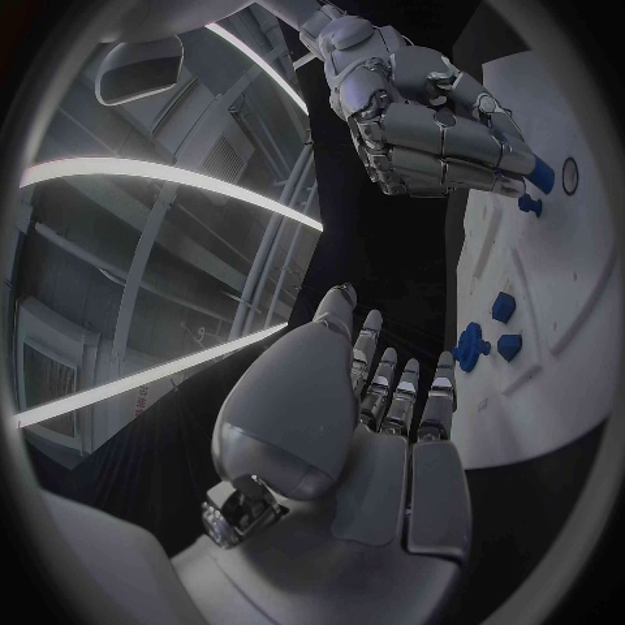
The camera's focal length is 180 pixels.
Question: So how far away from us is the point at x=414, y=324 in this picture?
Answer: 3.7 feet

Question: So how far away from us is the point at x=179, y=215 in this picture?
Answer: 5.4 feet

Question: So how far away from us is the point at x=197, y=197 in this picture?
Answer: 5.7 feet

